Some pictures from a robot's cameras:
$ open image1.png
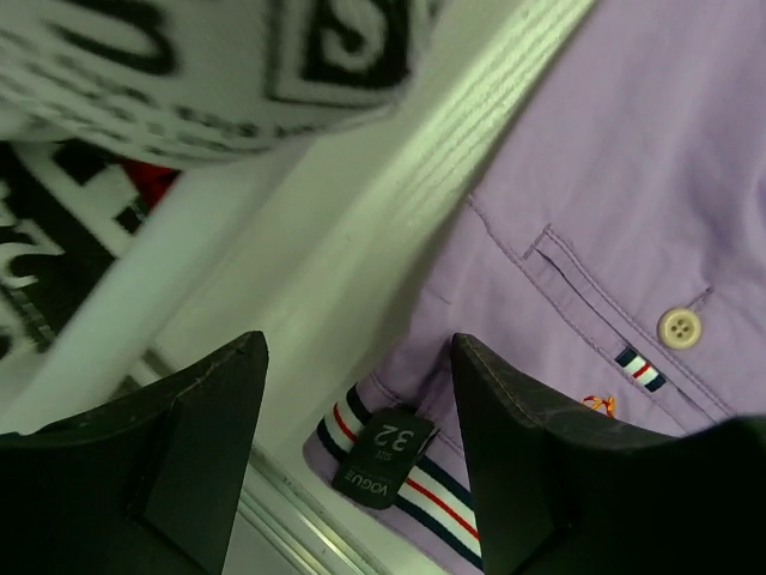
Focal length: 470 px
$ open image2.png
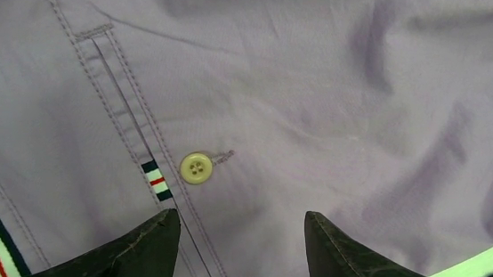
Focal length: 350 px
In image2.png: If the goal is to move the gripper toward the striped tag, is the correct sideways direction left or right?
Left.
